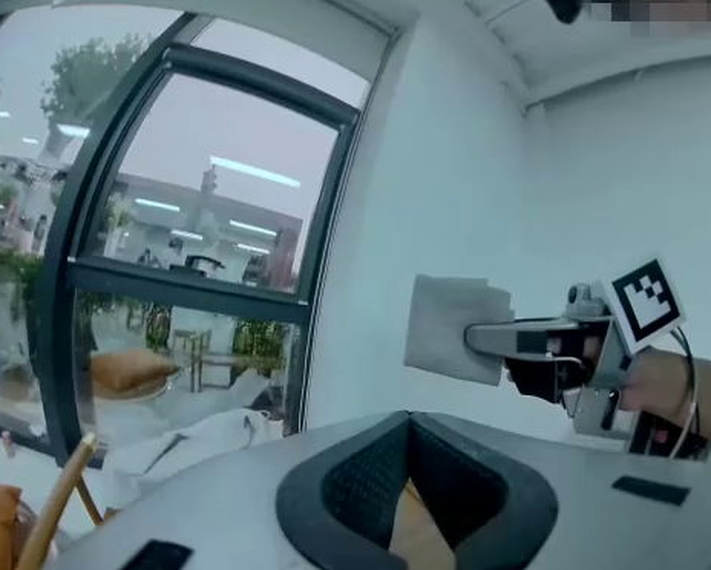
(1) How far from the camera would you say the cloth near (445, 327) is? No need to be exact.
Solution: 21 cm.
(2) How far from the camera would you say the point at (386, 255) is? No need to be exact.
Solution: 63 cm.
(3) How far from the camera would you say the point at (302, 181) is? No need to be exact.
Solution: 85 cm.
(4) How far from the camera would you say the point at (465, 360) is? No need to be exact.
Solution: 20 cm.
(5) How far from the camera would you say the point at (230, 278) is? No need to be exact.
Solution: 75 cm.
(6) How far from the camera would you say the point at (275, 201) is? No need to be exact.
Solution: 81 cm.
